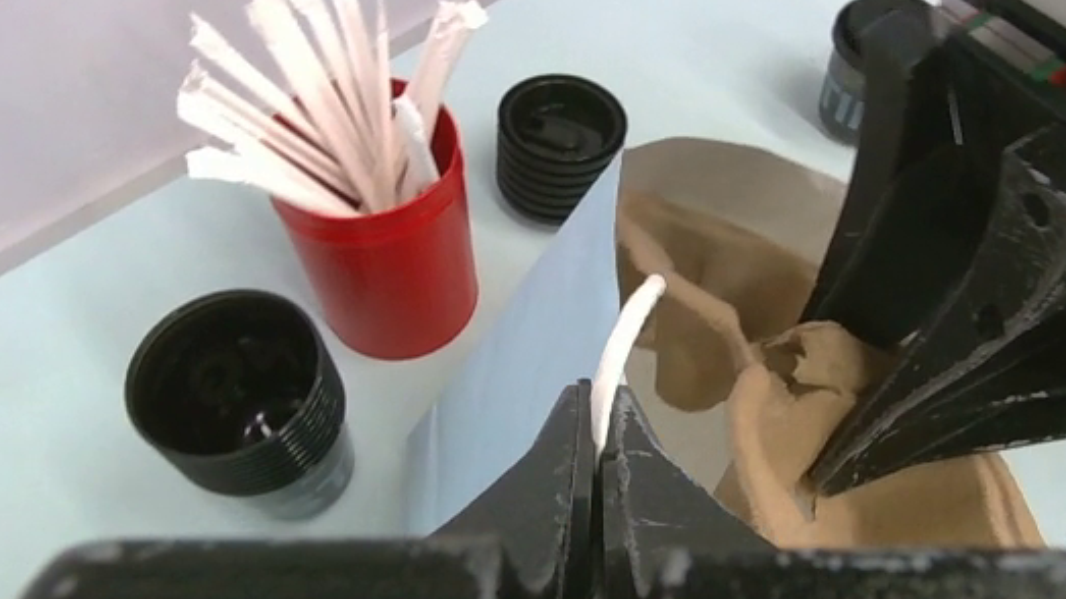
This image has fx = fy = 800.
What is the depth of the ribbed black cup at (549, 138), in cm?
57.2
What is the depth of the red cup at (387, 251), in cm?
46.9
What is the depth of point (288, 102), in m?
0.435
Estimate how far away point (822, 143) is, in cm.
66.2
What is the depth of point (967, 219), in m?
0.218
